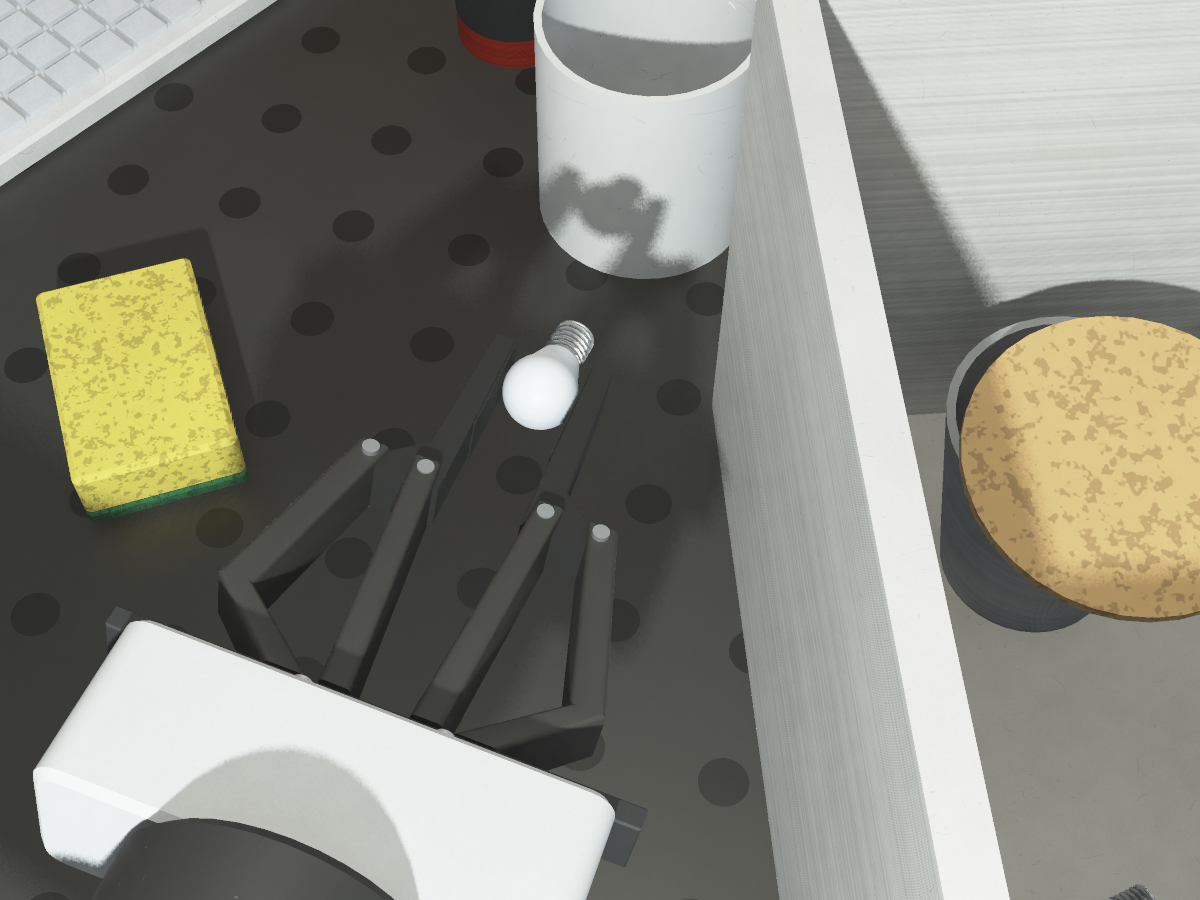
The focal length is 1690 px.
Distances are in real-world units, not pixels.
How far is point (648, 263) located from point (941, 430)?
13.3cm

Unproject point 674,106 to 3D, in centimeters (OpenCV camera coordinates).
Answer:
(2.6, -12.2, 60.2)

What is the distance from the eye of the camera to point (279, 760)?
35.8 cm

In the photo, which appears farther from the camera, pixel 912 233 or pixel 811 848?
pixel 912 233

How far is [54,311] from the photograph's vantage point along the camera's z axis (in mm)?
635

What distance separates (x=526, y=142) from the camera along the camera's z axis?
722 millimetres

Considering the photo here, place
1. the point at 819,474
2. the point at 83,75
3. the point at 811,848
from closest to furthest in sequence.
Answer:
the point at 819,474 < the point at 811,848 < the point at 83,75

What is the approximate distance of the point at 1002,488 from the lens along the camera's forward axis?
517 mm

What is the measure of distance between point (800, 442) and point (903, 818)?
0.127 meters

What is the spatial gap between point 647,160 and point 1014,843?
0.273 meters

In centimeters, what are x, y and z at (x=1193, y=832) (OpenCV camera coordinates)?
(19.4, 12.5, 55.3)

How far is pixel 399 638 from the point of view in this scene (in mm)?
592

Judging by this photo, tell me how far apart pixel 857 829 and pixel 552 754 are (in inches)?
2.95

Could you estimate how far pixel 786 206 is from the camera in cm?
45.0

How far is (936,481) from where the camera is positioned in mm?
626

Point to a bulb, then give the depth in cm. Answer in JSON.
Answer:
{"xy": [548, 378], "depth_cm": 45.8}

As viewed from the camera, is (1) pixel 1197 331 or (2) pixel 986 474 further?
(1) pixel 1197 331

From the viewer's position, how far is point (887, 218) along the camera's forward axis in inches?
21.47
